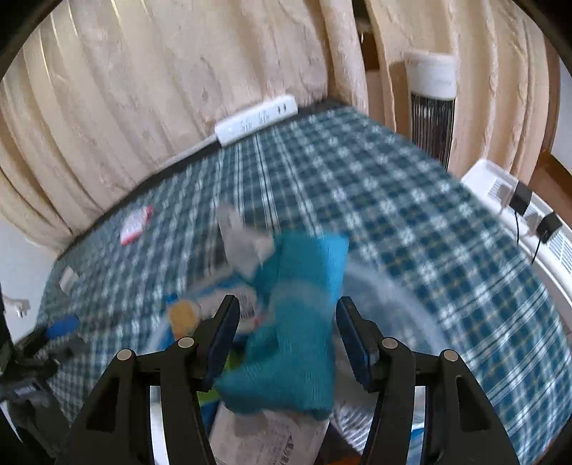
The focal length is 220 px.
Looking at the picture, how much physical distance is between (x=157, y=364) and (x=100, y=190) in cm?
64.3

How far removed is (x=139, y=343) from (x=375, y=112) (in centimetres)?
63.2

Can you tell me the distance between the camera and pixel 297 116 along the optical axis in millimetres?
410

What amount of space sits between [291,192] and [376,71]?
39.8cm

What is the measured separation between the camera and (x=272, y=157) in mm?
322

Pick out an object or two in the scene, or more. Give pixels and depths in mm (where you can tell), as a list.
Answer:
- white slatted appliance (484, 175)
- dark grille (433, 107): 341 mm

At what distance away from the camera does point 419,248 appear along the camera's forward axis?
162 millimetres

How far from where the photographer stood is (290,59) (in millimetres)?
342

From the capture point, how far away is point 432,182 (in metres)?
0.197

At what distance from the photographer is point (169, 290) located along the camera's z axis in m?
0.222

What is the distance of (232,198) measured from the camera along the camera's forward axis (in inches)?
11.31

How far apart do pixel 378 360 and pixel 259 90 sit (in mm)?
504

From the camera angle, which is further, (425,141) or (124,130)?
(425,141)

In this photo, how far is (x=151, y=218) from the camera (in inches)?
13.61

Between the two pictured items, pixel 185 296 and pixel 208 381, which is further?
pixel 185 296

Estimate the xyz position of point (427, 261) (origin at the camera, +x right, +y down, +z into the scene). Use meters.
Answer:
(0.115, 0.016, 0.153)

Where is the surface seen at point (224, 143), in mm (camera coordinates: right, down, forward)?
(-134, -211, 426)

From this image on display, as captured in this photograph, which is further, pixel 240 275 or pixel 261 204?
pixel 261 204
